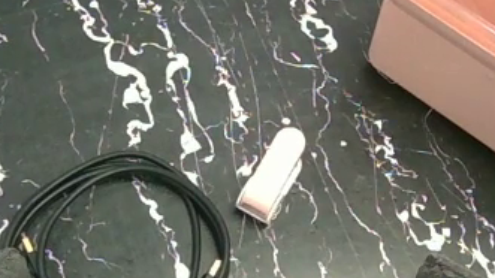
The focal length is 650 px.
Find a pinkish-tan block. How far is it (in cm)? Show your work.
Position in the image: (271, 175)
Edge pixels: (250, 217), (298, 129)
Apparent span = sqrt((298 - 250)**2 + (217 - 129)**2) = 100 px
Actual span ~ 7.1 cm
Distance from the camera = focal length * actual span / apparent span = 650 * 7.1 / 100 = 46.1 cm
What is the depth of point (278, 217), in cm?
48.3
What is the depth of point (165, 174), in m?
0.48
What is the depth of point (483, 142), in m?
0.52
